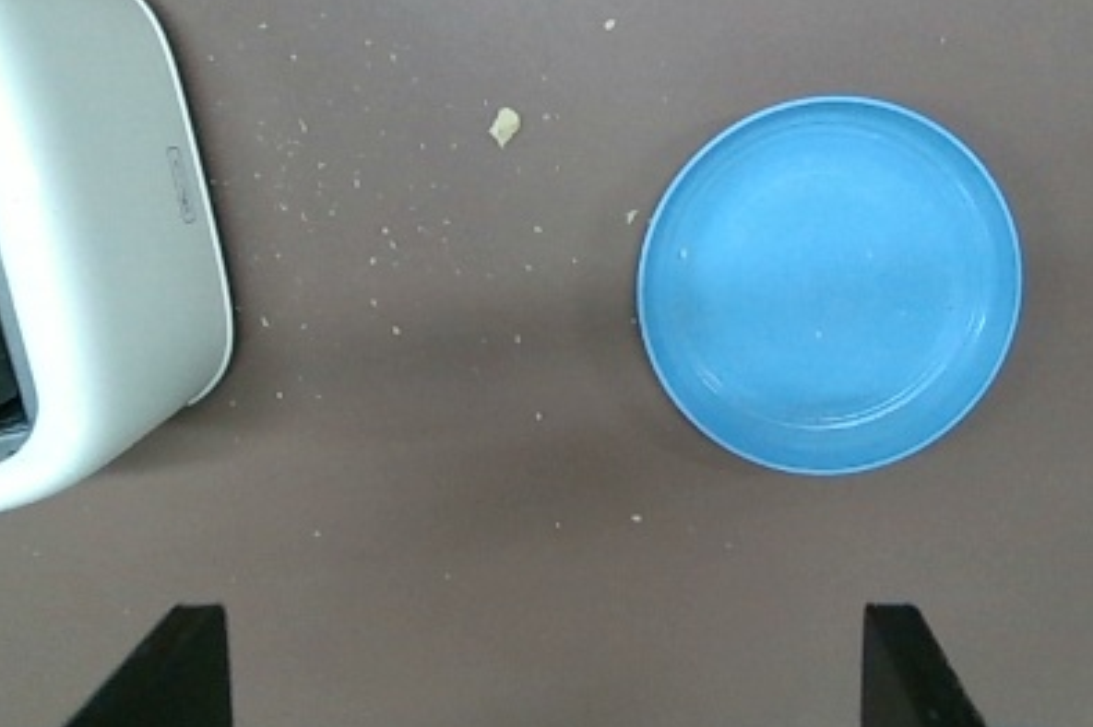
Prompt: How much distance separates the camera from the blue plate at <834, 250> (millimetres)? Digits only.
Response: 564

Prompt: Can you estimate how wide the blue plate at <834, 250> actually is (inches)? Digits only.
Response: 7.8

